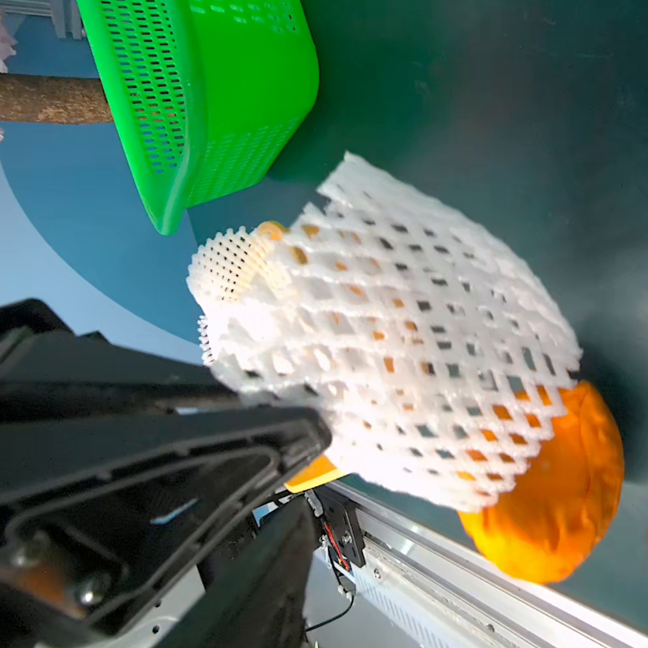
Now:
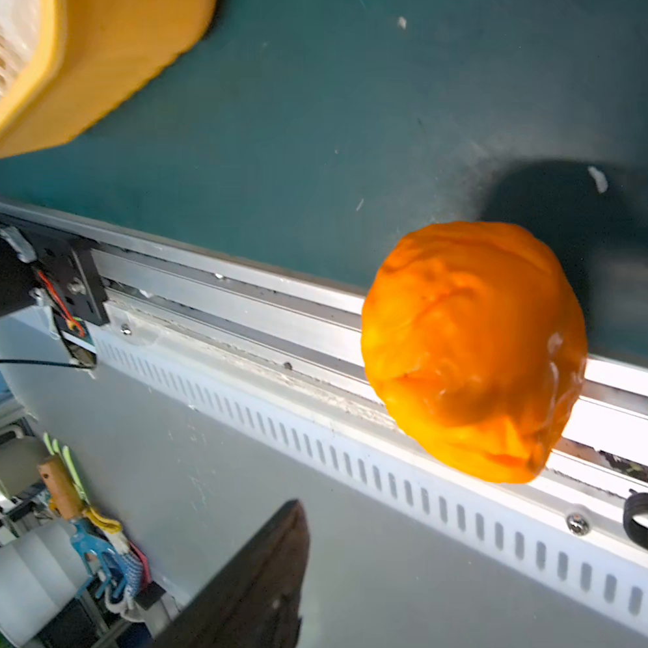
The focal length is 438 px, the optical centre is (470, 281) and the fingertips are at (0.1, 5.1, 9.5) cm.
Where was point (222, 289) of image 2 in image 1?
[442, 557]
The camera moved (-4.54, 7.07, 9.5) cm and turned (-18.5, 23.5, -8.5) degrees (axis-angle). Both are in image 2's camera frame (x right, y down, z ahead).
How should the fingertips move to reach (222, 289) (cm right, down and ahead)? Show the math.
Match in image 1: (442, 557)
Lens distortion: small, but non-square pixels can throw off triangulation
Depth: about 26.5 cm
Right of the camera = (x - centre x) * depth / focal length = (222 - 470) * 26.5 / 438 = -15.0 cm
Down from the camera = (y - centre y) * depth / focal length = (289 - 281) * 26.5 / 438 = 0.5 cm
Offset = (right, down, depth) - fingertips = (-15.0, 0.5, 26.5) - (0.1, 5.1, 9.5) = (-15.1, -4.6, 17.0) cm
If I closed now, would that point be between the fingertips? no
